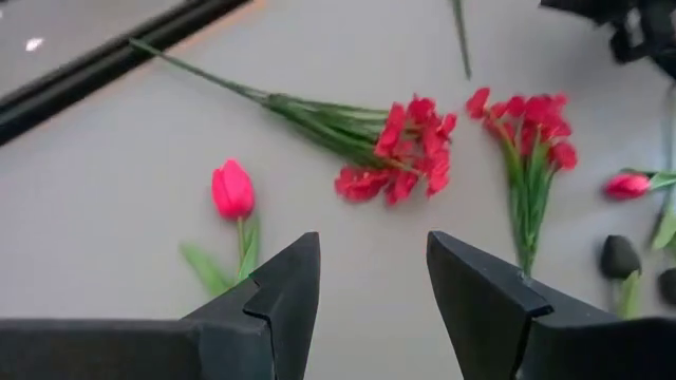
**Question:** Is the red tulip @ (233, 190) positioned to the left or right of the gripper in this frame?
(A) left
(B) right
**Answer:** A

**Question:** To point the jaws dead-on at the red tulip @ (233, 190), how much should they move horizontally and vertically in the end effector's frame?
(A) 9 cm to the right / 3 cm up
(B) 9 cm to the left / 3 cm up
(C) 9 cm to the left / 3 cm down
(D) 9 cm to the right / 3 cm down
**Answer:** C

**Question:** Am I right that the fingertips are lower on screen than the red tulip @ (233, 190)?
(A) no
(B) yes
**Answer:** B

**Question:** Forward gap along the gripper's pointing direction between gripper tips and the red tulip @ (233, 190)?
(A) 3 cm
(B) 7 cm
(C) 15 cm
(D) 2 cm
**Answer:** C

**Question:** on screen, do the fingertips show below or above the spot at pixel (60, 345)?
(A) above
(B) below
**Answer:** A

